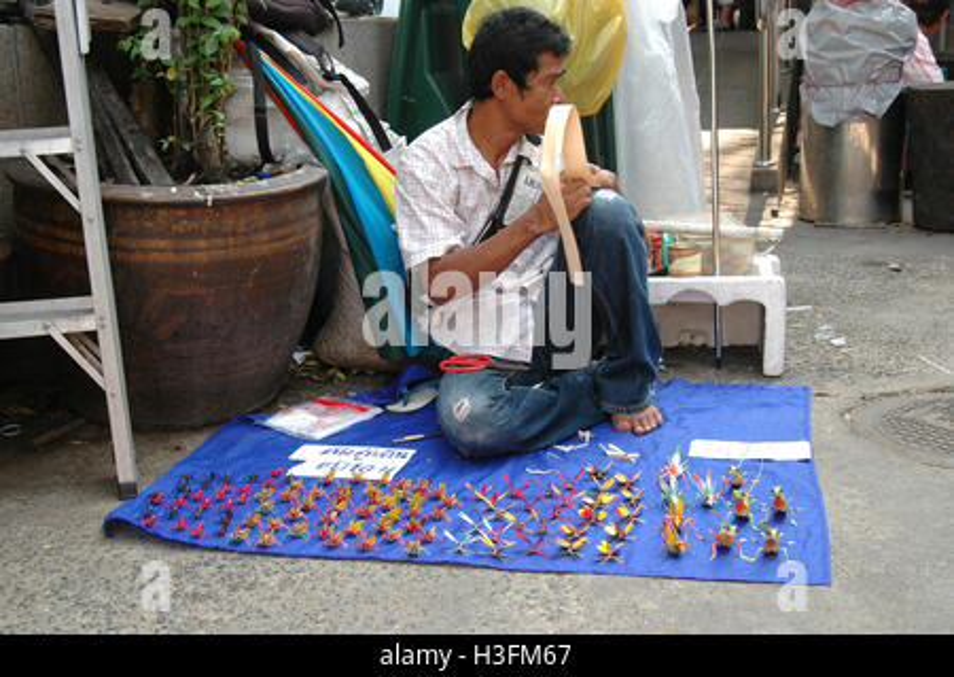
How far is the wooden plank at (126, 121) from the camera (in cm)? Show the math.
Opposite edges: (91, 64), (160, 185)
True size: about 40.1 cm
Size in the image = sqrt((160 - 91)^2 + (185 - 64)^2) = 139 px
Focal length: about 1080 px
Distance = focal length * true size / size in the image = 1080 * 40.1 / 139 = 311.6 cm
